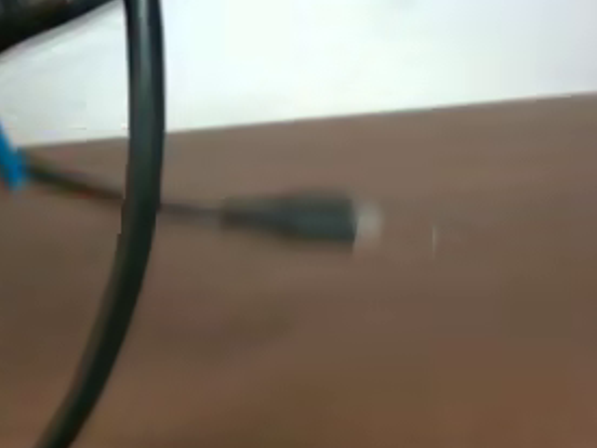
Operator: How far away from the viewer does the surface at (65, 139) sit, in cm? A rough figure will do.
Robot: 72 centimeters, roughly.
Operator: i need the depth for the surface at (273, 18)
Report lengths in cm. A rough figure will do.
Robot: The camera is 61 centimeters from the surface at (273, 18).
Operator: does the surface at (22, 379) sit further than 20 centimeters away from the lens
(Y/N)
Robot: Y.
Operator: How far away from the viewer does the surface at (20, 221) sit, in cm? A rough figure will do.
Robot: Its depth is about 59 centimeters.
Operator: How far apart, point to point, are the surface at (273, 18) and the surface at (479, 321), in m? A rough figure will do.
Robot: Straight line: 0.35 meters.
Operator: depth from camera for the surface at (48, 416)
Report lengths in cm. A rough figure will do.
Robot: Somewhere near 38 centimeters.
